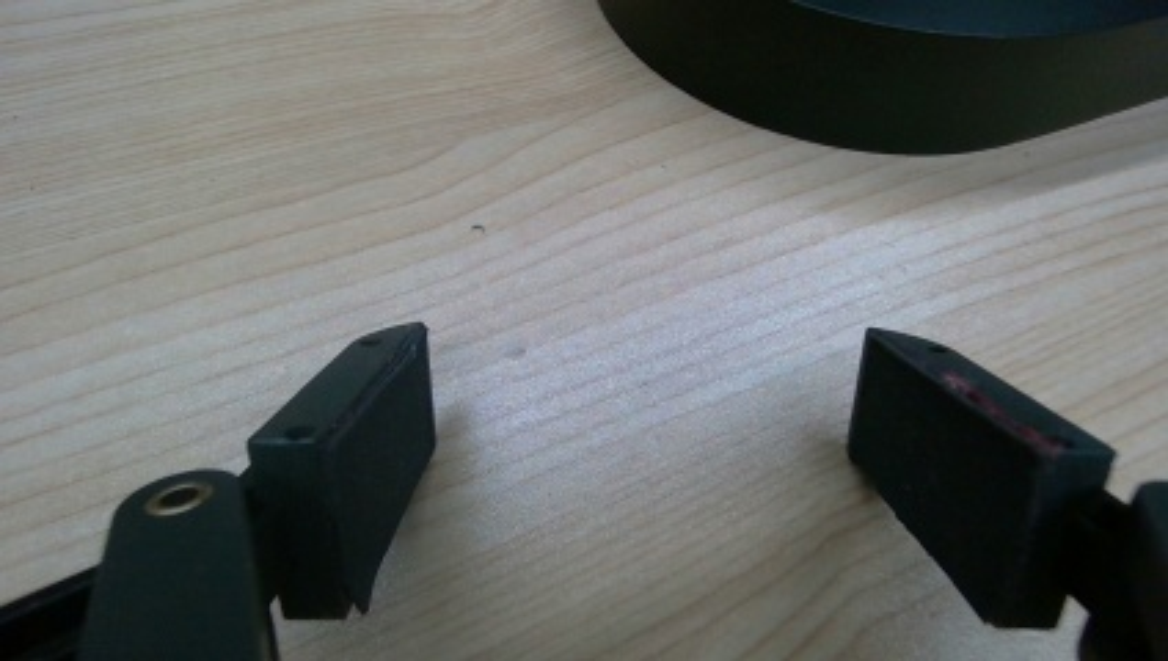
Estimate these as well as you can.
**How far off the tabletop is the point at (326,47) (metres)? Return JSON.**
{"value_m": 0.000}

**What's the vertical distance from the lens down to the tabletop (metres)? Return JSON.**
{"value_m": 0.109}

